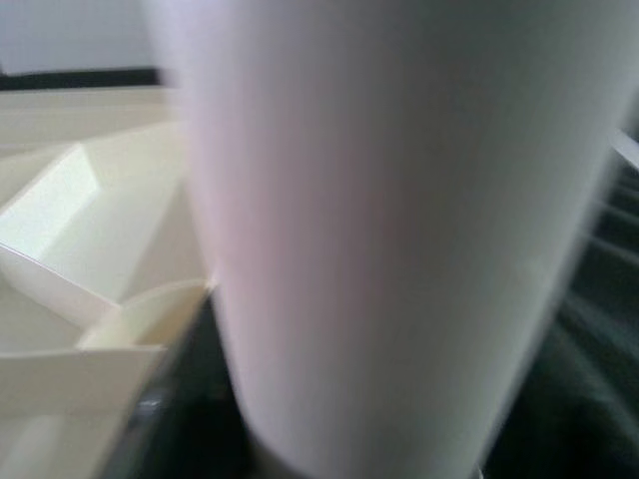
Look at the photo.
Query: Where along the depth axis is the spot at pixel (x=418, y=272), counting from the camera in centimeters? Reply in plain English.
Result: Around 5.1cm.
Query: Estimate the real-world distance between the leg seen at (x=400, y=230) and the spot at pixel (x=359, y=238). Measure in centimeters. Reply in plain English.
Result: Around 0.5cm.
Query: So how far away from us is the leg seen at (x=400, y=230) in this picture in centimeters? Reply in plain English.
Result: Roughly 4.8cm from the viewpoint.
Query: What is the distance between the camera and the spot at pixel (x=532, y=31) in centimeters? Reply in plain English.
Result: The depth is 3.9cm.
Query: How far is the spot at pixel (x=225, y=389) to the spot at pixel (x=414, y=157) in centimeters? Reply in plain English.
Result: Around 4.3cm.
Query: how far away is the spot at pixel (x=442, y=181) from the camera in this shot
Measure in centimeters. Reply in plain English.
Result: It's about 4.5cm away.
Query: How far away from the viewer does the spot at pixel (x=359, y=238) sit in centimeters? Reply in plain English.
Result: Its depth is about 4.9cm.
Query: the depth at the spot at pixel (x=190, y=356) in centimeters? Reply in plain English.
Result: That's 6.2cm.
